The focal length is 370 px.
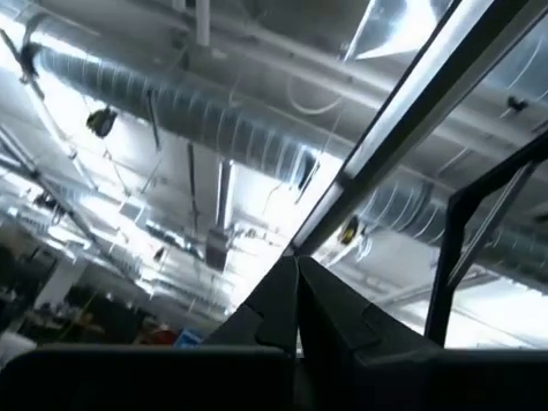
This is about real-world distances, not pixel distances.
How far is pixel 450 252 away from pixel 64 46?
2.75 metres

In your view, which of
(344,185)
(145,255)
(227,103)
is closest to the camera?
(344,185)

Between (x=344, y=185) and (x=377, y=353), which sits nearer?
(x=377, y=353)

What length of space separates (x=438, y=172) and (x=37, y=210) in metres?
5.45

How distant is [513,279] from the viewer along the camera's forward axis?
2751 millimetres

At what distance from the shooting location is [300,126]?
2555mm

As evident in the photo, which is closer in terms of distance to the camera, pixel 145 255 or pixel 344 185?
pixel 344 185

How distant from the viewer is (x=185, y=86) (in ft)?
8.28

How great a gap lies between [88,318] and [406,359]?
5766mm

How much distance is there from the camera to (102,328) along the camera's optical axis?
4.97 metres

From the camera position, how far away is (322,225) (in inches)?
105.16

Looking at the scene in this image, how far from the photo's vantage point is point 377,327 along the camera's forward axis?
0.06m

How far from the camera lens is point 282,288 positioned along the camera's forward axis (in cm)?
8.1

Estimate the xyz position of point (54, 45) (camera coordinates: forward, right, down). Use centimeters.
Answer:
(252.6, -151.0, -110.0)

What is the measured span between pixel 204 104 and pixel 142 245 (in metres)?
3.69

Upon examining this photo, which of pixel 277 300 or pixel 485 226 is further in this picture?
pixel 485 226

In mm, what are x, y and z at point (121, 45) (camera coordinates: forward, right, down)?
(2569, -1060, -1111)

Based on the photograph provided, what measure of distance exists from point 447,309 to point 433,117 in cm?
90.7

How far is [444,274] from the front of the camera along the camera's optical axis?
2.785 feet

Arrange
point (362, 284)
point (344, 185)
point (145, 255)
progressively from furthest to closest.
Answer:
point (145, 255)
point (362, 284)
point (344, 185)

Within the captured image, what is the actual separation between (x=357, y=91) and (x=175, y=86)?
1.20 m

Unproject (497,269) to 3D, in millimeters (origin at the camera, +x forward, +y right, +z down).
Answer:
(2738, 1635, 469)

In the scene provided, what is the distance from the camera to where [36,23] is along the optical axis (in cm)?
252.9
